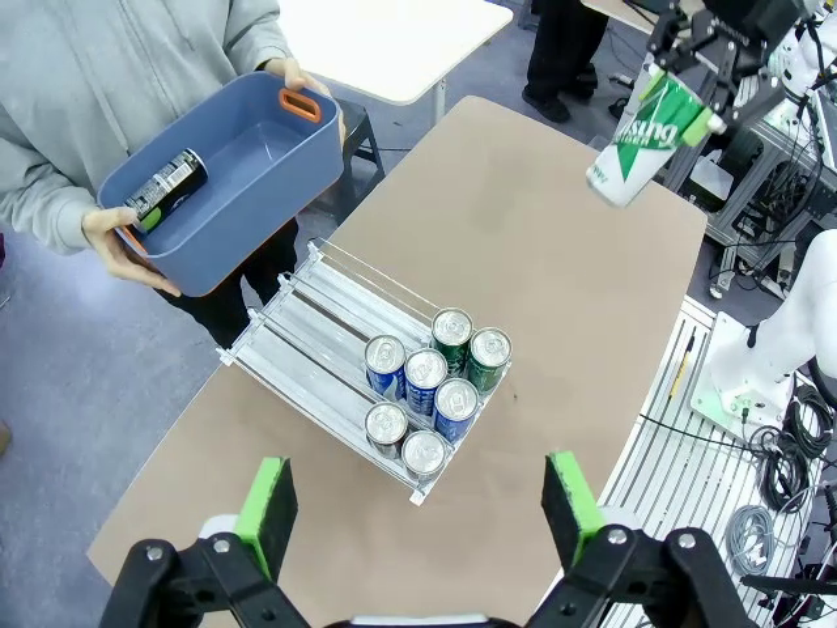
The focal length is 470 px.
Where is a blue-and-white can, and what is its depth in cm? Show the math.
Pixel: (385, 349)
Edge pixels: (366, 368), (403, 368)
Size in pixels = 403 - 366 = 37 px
Real size ≈ 4.4 cm
Distance = focal length × real size / size in pixels = 470 × 4.4 / 37 = 55.9 cm
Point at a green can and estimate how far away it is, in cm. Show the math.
Pixel: (489, 356)
Edge pixels: (469, 357), (506, 363)
Size in pixels = √((506 - 469)² + (363 - 357)²) = 37 px
Real size ≈ 4.6 cm
Distance = focal length × real size / size in pixels = 470 × 4.6 / 37 = 58.4 cm
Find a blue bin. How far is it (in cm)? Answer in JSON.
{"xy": [266, 140], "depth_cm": 64.1}
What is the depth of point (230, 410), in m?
0.671
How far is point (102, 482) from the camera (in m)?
1.402
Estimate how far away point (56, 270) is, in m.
1.807
